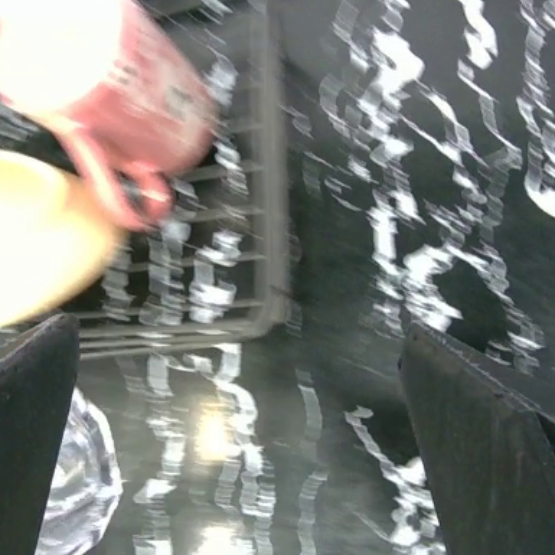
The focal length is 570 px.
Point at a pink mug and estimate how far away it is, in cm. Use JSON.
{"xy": [82, 64], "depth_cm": 28.7}
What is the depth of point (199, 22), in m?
0.436
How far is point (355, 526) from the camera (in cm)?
32.6
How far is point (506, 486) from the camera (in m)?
0.089
